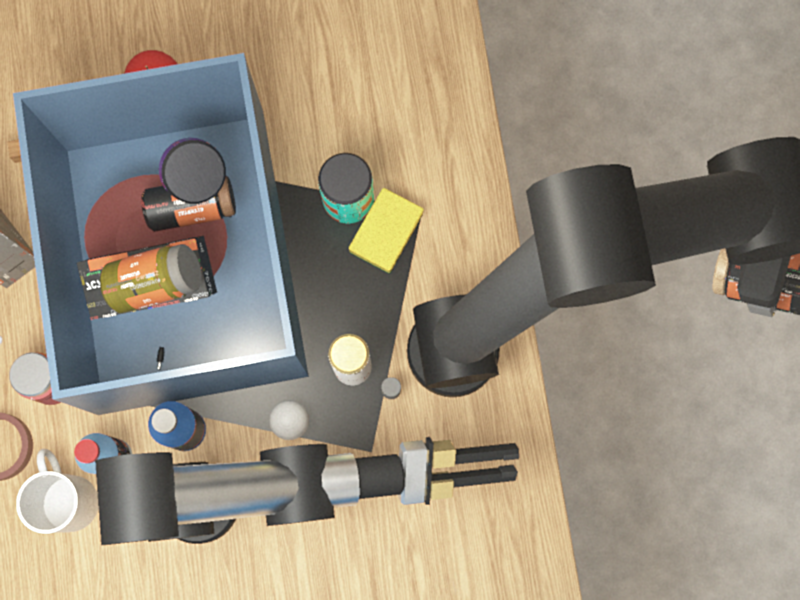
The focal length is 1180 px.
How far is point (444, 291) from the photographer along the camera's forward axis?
1690mm

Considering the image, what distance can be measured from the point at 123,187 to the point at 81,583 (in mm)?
548

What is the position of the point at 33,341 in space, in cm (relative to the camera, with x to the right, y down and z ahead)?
(-52.1, 5.9, 167.7)

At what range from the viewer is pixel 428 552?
162.2cm

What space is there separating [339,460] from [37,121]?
61.7 cm

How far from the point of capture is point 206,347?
167.1 centimetres

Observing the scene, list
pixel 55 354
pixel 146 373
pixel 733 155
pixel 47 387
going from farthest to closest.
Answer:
1. pixel 146 373
2. pixel 47 387
3. pixel 55 354
4. pixel 733 155

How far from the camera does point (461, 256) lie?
1.700m

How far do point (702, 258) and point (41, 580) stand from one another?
148.5 centimetres

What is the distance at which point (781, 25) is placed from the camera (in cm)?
256.2

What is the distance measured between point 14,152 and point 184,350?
0.381 m

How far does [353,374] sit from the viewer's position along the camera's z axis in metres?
1.543

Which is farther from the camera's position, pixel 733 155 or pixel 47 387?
pixel 47 387

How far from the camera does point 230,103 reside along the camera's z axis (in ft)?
5.446

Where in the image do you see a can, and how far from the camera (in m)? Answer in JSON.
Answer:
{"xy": [192, 170], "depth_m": 1.547}

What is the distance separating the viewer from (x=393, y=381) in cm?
162.3

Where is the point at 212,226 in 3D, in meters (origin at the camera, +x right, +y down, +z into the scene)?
(-0.263, -0.103, 1.655)

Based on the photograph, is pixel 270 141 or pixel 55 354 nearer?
pixel 55 354

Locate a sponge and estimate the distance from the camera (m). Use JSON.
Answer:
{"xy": [386, 230], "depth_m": 1.678}
